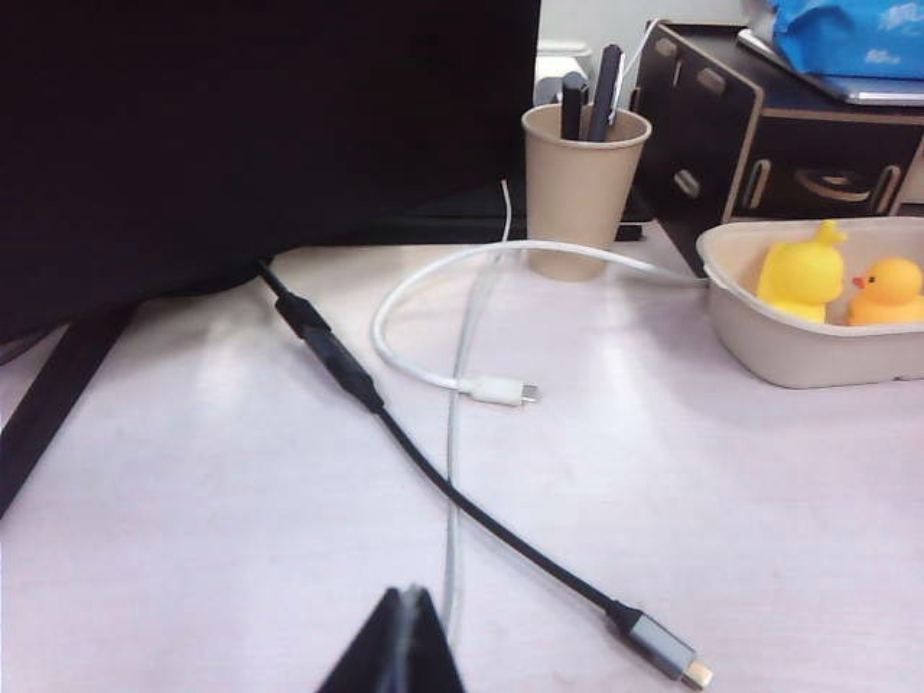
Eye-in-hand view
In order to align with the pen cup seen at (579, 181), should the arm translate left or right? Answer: It's right for the pen cup seen at (579, 181).
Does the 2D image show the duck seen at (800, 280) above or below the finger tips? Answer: In the 2D image, the duck seen at (800, 280) is above the finger tips.
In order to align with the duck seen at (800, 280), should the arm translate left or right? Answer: It's right for the duck seen at (800, 280).
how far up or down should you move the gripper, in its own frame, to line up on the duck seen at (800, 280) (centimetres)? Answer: Go 6.1 centimetres down.
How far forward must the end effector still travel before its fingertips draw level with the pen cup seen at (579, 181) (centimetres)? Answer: About 30.5 centimetres.
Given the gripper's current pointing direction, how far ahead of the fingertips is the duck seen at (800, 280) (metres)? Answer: The duck seen at (800, 280) is 0.265 metres ahead.
